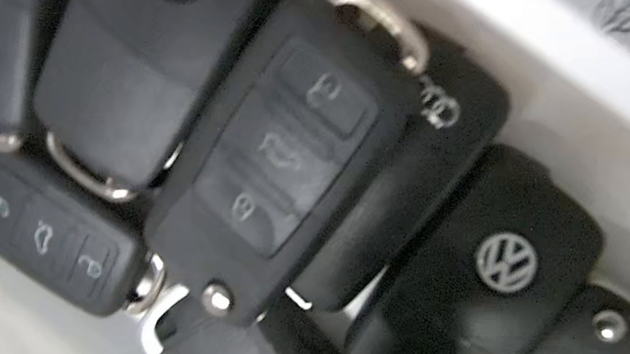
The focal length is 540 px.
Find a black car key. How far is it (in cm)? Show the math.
Pixel: (466, 299)
Endpoints: (412, 246), (532, 346)
Apparent size = sqrt((532 - 412)^2 + (346 - 246)^2) = 156 px
Physical size: about 3.3 cm
Depth = focal length * physical size / apparent size = 540 * 3.3 / 156 = 11.4 cm
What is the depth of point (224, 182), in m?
0.10
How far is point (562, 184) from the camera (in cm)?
12.7
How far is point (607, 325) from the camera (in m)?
0.12
